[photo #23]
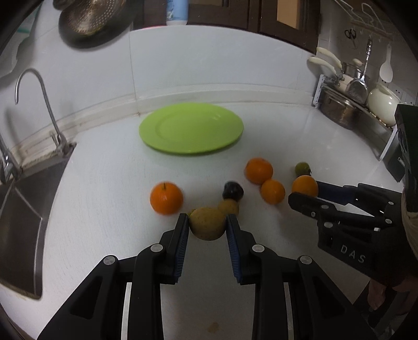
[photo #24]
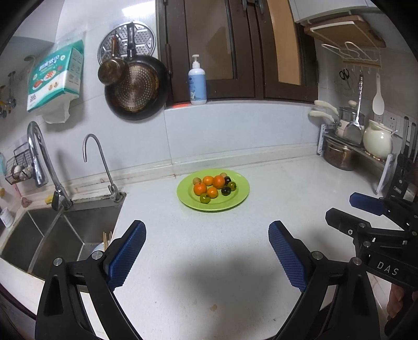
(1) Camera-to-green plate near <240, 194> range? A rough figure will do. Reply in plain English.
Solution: The green plate near <240, 194> is at a depth of 442 mm.
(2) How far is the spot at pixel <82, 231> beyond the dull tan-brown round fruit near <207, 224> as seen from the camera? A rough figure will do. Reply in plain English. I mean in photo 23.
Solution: The spot at pixel <82, 231> is farther from the camera than the dull tan-brown round fruit near <207, 224> by 53 mm.
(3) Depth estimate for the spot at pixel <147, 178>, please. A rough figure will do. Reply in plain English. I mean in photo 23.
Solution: Along the camera's viewing axis, the spot at pixel <147, 178> is 232 mm out.
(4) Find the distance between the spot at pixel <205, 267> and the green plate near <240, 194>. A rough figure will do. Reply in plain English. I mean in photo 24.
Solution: Straight-line distance, the spot at pixel <205, 267> to the green plate near <240, 194>: 229 mm.
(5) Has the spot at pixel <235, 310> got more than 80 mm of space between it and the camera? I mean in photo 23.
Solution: yes
